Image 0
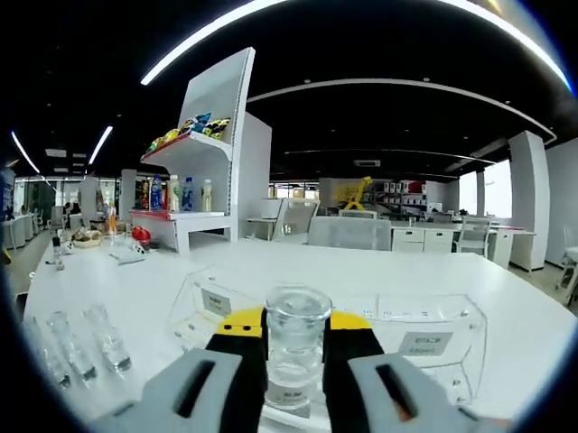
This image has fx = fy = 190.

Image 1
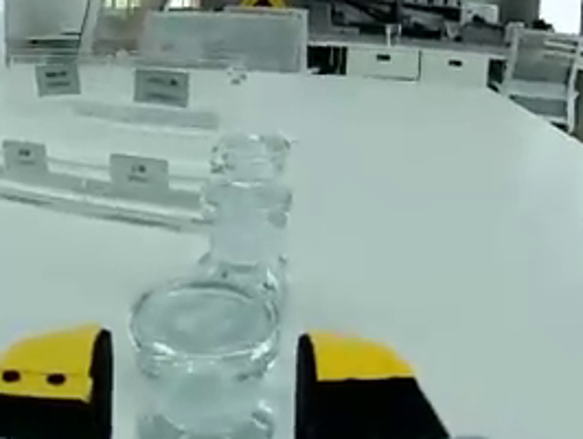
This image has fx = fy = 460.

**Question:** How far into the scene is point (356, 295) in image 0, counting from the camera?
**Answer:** around 427 millimetres

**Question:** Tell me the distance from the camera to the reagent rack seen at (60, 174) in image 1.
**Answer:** around 362 millimetres

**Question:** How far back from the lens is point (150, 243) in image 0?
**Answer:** around 699 millimetres

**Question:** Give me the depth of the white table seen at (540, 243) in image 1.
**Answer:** around 358 millimetres

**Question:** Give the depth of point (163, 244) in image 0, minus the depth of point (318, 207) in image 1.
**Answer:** 345 millimetres

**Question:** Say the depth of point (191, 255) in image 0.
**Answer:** around 689 millimetres

